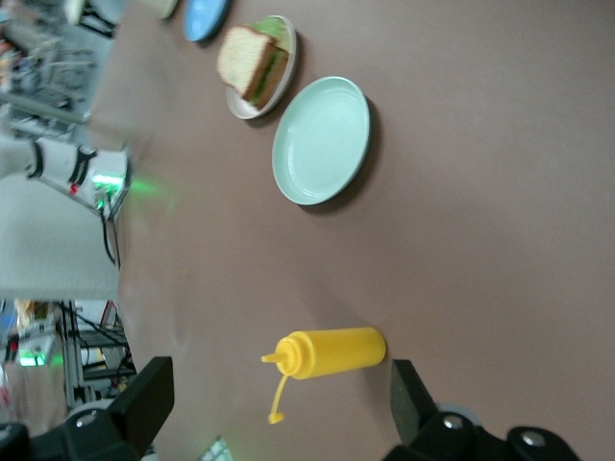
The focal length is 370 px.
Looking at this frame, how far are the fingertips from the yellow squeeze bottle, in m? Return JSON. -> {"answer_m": 0.216}
